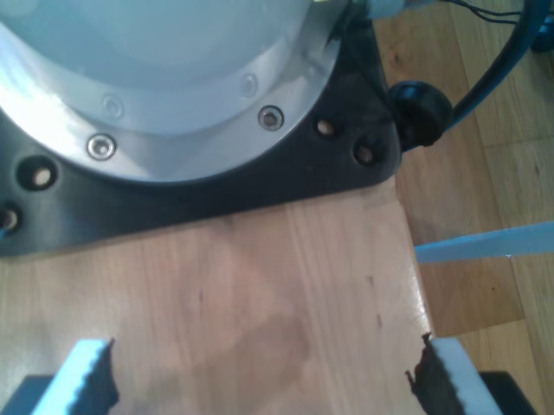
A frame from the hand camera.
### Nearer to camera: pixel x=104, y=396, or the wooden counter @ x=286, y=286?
Pixel x=104, y=396

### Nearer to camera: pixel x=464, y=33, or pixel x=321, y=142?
Pixel x=321, y=142

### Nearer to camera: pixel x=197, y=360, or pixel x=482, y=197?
Pixel x=197, y=360

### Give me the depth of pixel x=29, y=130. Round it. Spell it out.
Sixteen centimetres

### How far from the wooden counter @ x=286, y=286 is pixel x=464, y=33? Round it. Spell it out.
One hundred thirteen centimetres

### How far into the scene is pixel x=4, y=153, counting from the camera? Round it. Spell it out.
Seventeen centimetres

